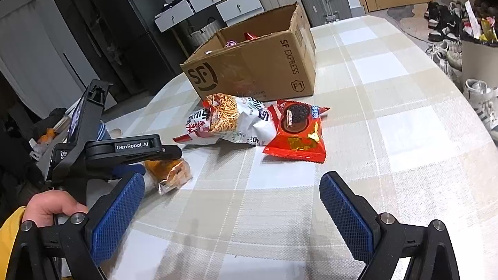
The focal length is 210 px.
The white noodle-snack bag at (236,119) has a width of 6.0cm.
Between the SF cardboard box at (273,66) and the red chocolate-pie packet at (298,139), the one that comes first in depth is the red chocolate-pie packet.
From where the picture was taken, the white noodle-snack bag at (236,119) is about 26.2cm away.
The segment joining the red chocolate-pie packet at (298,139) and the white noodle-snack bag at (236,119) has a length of 7.8cm.
